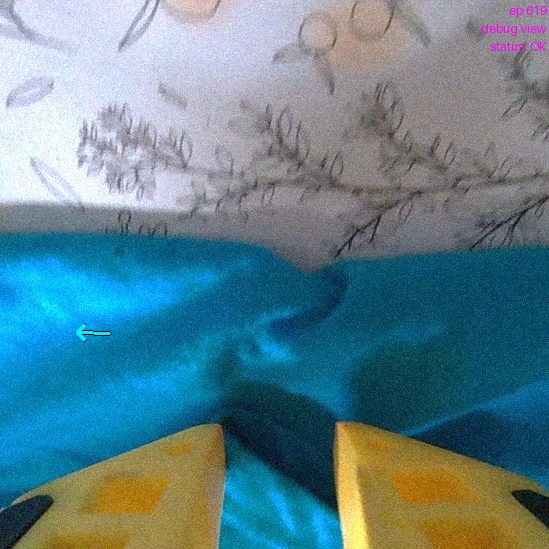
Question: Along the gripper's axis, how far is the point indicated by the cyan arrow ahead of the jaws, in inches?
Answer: 0.7 inches

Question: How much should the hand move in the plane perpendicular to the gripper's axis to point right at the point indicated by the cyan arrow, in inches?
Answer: 1.8 inches to the left; 0.7 inches up

